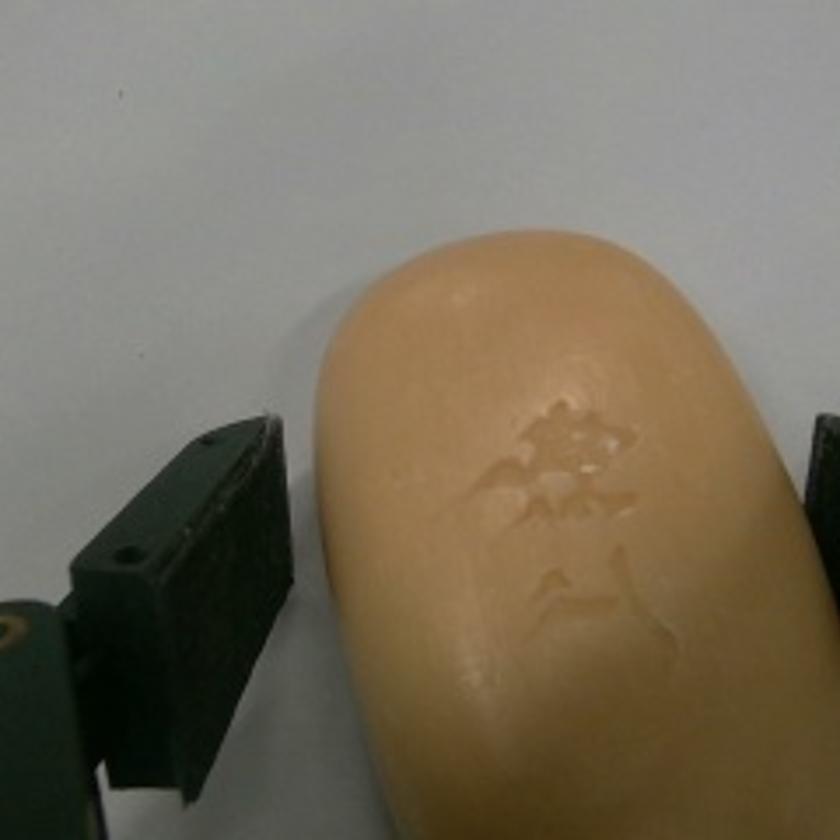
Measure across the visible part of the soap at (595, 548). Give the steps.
Physical span ≈ 5.4 cm
Endpoints: (334, 590), (804, 515)
Apparent span = √((804 − 334)² + (590 − 515)²) = 476 px
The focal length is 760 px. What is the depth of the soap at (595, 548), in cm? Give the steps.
Distance = focal length × physical span / apparent span = 760 × 5.4 / 476 = 8.6 cm
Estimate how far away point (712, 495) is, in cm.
8.6
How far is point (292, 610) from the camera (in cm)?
10.2
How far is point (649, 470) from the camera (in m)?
0.086
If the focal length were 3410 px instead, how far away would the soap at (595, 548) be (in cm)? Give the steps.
Distance = focal length × physical span / apparent span = 3410 × 5.4 / 476 = 38.7 cm
